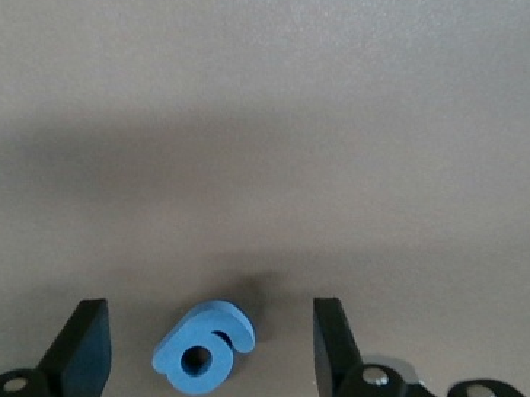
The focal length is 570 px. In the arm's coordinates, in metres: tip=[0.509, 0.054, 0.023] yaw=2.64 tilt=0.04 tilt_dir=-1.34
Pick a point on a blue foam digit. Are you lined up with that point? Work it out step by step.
Blue foam digit: pixel (216, 327)
Where the gripper would land: (216, 286)
Gap right in the image ≈ 0.001 m
Gap up in the image ≈ -0.010 m
Image right, in the arm's axes = (cos(yaw), sin(yaw)) = (cos(2.64), sin(2.64)) = (-0.877, 0.481)
Image up, in the arm's axes = (-sin(yaw), cos(yaw)) = (-0.481, -0.877)
Move = gap right × image right + gap up × image up = 0.001 × (-0.877, 0.481) + (-0.010) × (-0.481, -0.877) = (0.004, 0.009) m
Target = tip + move = (0.509, 0.054) + (0.004, 0.009) = (0.513, 0.063) m
Distance to move = √(0.004² + 0.009²) = 0.010 m
Lined up (within 0.02 m)? 0.010 < 0.02, so yes
